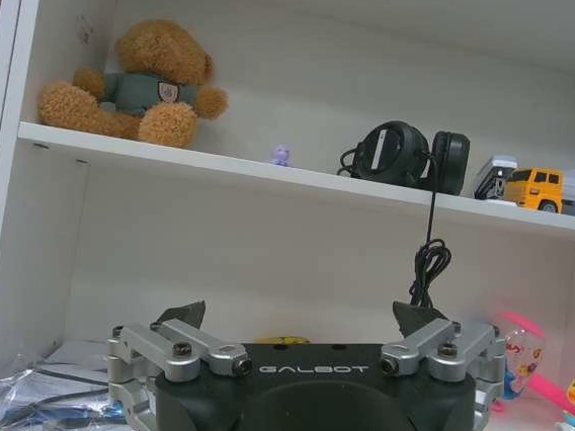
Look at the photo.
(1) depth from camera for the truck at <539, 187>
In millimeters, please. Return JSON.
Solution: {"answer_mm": 654}
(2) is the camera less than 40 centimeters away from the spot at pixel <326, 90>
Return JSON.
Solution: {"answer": false}
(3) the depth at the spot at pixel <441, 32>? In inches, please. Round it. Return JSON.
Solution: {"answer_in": 29}
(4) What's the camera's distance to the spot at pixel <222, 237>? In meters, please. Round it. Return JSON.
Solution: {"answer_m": 0.71}
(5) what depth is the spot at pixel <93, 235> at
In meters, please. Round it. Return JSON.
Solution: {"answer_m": 0.68}
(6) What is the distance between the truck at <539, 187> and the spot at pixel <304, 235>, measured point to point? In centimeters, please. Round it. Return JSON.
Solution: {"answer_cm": 40}
